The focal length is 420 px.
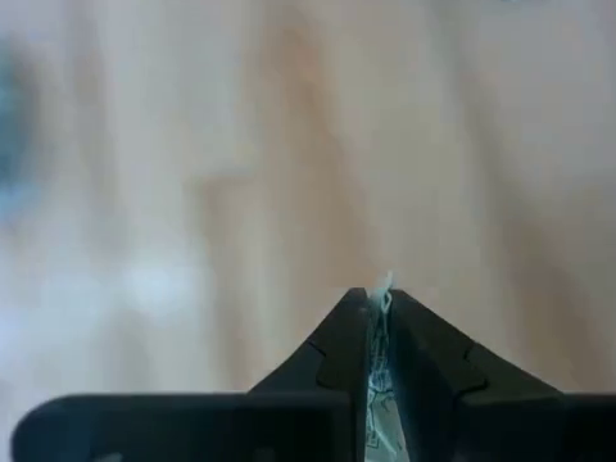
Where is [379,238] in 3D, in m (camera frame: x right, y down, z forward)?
(0.027, 0.003, 0.154)

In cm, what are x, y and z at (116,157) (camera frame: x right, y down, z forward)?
(-10.3, -4.0, 23.1)

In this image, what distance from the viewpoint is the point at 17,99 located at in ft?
0.912

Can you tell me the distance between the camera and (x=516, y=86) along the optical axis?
0.129 m

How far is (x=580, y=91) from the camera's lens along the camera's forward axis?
0.119 metres

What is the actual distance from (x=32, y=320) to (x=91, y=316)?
0.203ft

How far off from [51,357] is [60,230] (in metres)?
0.079

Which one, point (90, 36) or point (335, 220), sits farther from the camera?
point (90, 36)

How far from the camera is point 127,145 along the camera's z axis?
22.7 centimetres

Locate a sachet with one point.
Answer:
(374,366)

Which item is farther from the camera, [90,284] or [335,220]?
[90,284]

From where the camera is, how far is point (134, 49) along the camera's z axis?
224 millimetres

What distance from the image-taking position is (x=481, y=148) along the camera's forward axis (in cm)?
13.4

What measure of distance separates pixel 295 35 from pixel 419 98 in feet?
0.202

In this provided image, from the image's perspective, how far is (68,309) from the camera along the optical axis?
25.5 cm

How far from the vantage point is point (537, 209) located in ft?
0.413

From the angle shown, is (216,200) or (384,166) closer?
(384,166)

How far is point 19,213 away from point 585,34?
1.045ft
